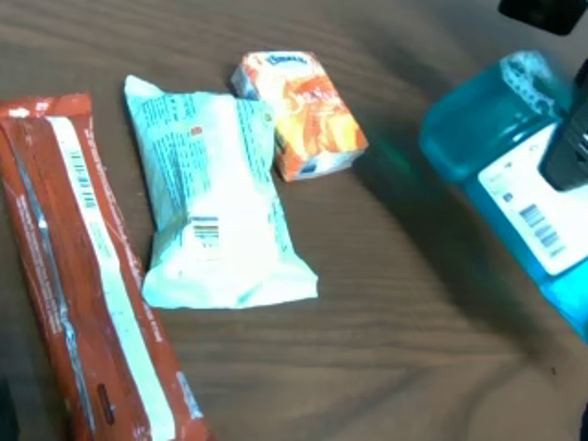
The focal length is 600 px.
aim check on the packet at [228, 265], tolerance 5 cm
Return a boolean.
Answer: False
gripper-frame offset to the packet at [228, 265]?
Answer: 2.7 cm left, 6.2 cm down and 14.1 cm forward
